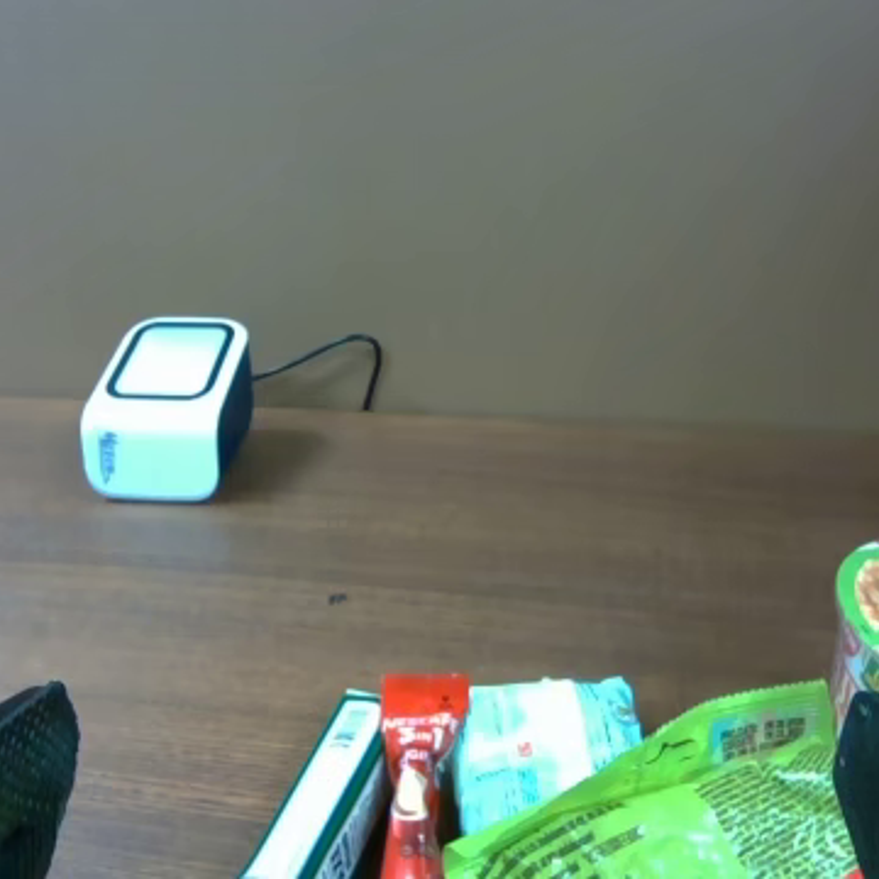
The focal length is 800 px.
finger-to-scanner at (x=167, y=408) gap ... 44.3 centimeters
tool tip to the green bag at (x=709, y=794) along axis ... 9.8 centimeters
lateral correction for the green bag at (x=709, y=794) ... 7.5 centimeters right
